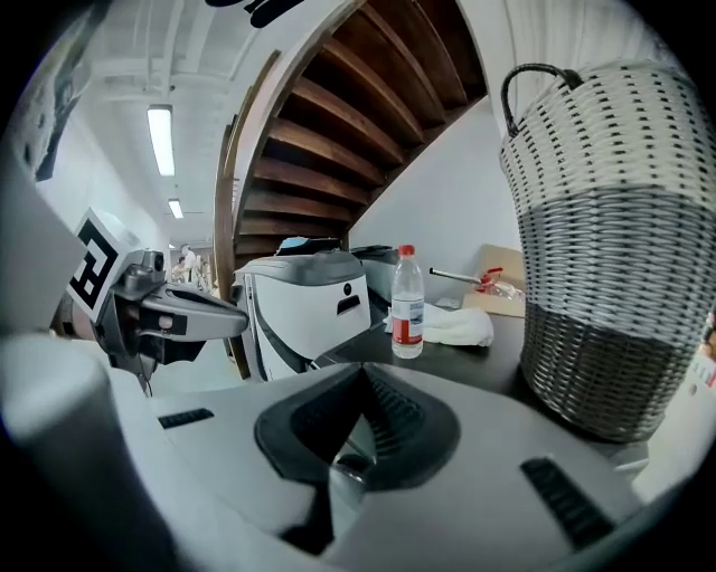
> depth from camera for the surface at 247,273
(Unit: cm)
66.2 centimetres.
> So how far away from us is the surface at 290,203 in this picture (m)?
1.292 metres.
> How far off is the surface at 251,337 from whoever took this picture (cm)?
71.1 centimetres.
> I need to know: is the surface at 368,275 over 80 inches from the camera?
No.
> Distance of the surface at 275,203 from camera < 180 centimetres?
Yes.
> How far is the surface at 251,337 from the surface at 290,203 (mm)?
1109 millimetres.
